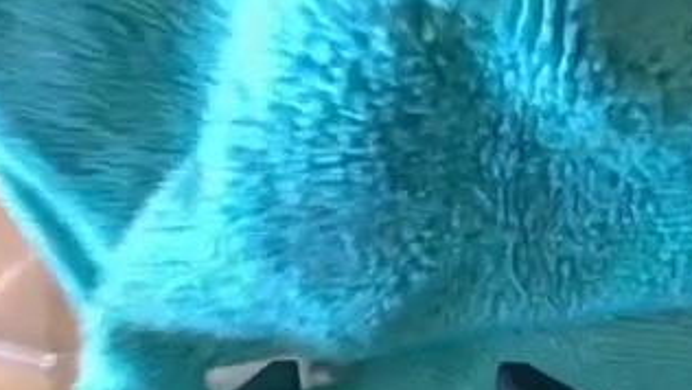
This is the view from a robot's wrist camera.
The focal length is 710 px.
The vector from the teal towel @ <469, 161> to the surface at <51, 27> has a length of 7.6 centimetres.
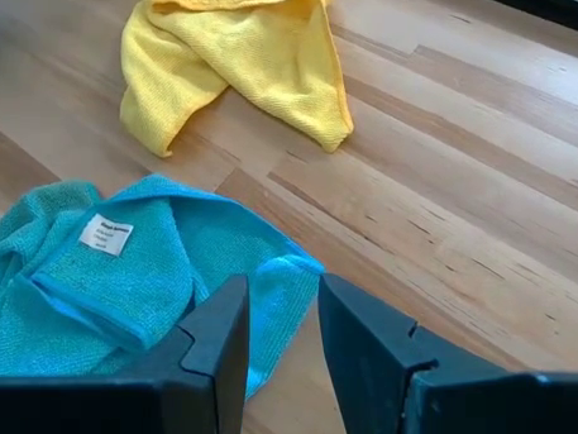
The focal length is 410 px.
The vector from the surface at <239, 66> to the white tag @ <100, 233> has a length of 15.7 centimetres.
